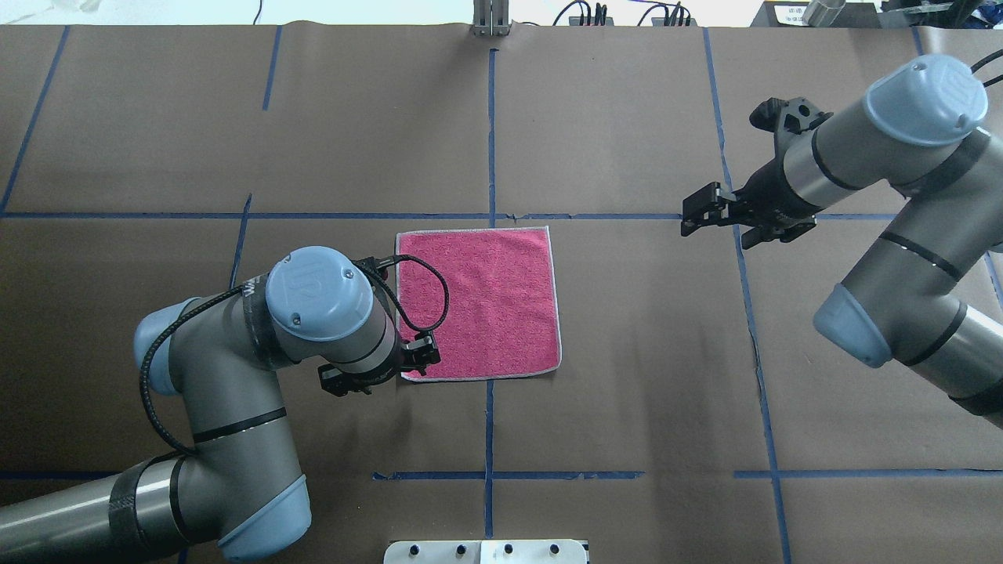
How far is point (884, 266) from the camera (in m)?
0.504
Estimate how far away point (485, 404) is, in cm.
79.0
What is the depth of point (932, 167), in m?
0.937
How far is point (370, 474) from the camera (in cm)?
75.8
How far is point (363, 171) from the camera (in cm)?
92.7
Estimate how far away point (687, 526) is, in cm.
73.3
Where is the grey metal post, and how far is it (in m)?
(491, 18), 0.992 m
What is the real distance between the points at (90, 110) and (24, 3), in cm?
45.9
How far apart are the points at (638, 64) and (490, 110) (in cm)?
29.2
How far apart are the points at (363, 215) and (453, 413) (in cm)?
35.3
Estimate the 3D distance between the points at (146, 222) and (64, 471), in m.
0.384
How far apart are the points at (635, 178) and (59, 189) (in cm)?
95.5
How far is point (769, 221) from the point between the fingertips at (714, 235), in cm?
12.8
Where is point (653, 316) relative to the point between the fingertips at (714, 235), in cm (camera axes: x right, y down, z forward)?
-5.4, 11.6, 10.4
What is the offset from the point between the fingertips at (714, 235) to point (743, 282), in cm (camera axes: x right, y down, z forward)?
9.3, 6.3, 12.3
